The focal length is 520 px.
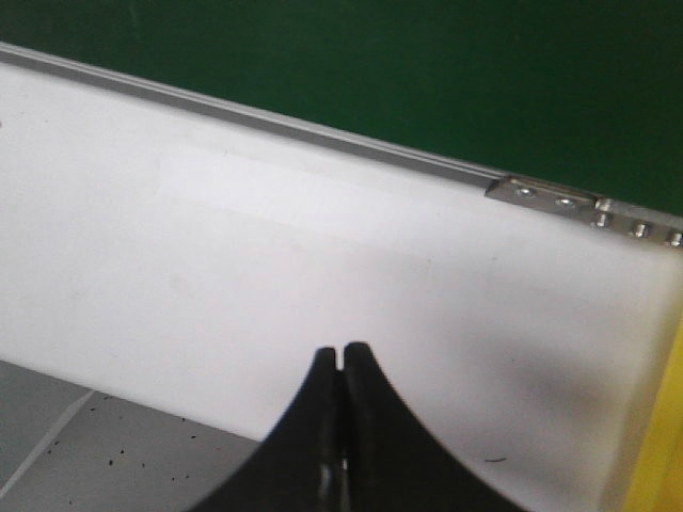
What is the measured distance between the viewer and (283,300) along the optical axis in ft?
0.927

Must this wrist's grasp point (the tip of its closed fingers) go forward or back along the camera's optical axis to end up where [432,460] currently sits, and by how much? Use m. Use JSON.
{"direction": "back", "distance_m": 0.046}

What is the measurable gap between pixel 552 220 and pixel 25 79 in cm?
29.6

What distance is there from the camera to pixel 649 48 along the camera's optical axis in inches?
7.65

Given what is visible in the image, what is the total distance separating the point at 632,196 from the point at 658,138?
0.023m

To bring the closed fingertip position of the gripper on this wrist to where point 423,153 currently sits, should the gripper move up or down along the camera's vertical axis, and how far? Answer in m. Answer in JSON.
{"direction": "up", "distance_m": 0.067}

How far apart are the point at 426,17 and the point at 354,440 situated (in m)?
0.170

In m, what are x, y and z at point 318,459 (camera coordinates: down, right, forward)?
(0.029, -0.003, 0.072)

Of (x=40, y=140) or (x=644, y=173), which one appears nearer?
(x=644, y=173)

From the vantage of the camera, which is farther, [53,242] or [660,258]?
[53,242]

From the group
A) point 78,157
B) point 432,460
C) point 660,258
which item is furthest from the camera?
point 78,157

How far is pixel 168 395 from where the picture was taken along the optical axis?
290mm

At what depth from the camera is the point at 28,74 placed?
0.297 metres

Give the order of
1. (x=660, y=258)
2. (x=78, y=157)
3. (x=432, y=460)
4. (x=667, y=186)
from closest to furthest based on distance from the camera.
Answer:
(x=432, y=460) < (x=667, y=186) < (x=660, y=258) < (x=78, y=157)

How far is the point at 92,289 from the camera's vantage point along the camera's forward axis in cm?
29.4

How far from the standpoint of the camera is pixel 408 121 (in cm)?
20.4

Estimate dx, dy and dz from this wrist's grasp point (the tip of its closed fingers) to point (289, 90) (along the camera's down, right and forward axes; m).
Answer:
(-0.093, -0.022, 0.093)

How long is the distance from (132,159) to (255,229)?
79mm

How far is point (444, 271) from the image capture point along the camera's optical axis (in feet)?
0.897

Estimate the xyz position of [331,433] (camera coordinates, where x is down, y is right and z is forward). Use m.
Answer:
(0.029, -0.001, 0.079)

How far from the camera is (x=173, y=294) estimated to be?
289mm

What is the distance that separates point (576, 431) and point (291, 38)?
0.229 metres

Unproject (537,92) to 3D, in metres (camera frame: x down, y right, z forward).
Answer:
(-0.057, 0.075, 0.199)

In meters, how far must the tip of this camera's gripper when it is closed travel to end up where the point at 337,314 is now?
0.163

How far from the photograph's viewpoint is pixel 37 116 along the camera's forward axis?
0.297 meters

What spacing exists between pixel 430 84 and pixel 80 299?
0.221 metres

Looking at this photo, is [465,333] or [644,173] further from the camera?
[465,333]
